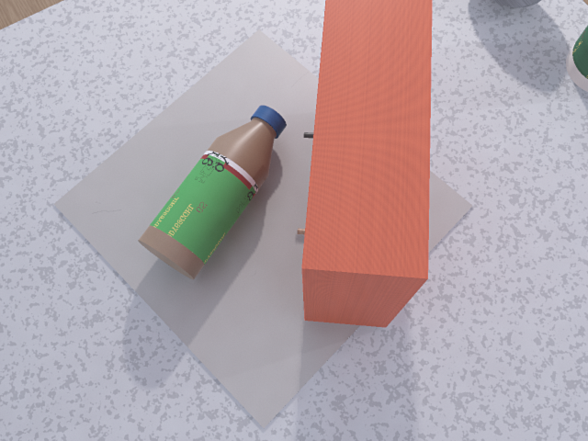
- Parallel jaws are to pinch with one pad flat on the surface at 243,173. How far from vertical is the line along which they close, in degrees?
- About 37 degrees.
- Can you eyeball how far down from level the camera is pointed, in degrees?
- About 71 degrees.
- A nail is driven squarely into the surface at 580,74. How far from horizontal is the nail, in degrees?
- About 1 degree.
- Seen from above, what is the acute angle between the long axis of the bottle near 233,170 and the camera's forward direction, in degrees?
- About 37 degrees.
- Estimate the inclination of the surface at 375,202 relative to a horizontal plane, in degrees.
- About 0 degrees.
